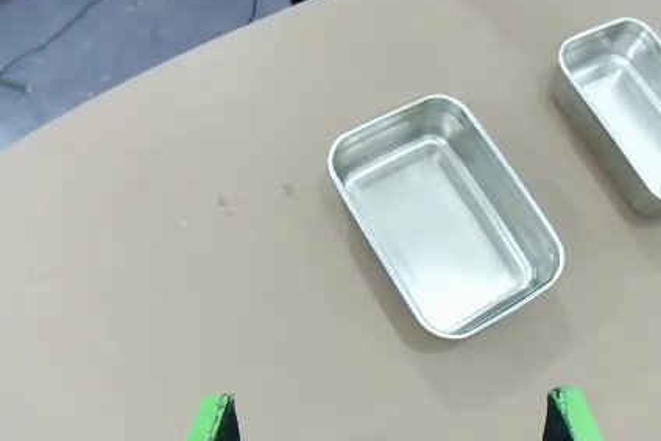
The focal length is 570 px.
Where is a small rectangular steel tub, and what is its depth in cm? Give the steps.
Pixel: (465, 245)
Edge pixels: (385, 114), (508, 312)
Apparent span = sqrt((508 - 385)**2 + (312 - 114)**2) = 233 px
Real span ~ 18.9 cm
Depth = focal length * real span / apparent span = 570 * 18.9 / 233 = 46.2 cm
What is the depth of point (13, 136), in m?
1.416
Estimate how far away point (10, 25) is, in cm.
154.2
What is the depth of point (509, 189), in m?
0.452
